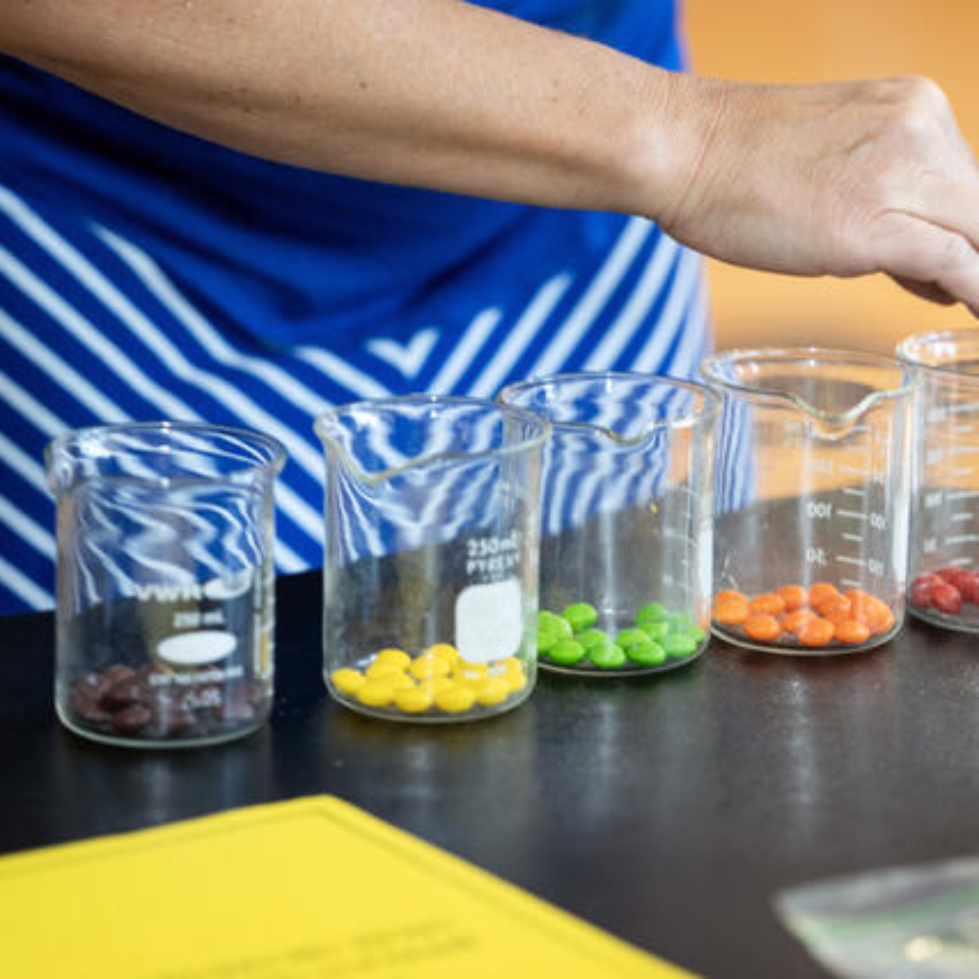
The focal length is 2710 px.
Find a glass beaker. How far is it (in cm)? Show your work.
Pixel: (163, 581)
Endpoints: (163, 423), (163, 746)
Size in pixels = 746 − 423 = 323 px
True size ≈ 10.3 cm
Depth = focal length × true size ÷ size in pixels = 2710 × 10.3 ÷ 323 = 86.4 cm
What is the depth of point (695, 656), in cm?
95.1
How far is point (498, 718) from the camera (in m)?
0.898
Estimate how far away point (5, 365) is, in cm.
110.5
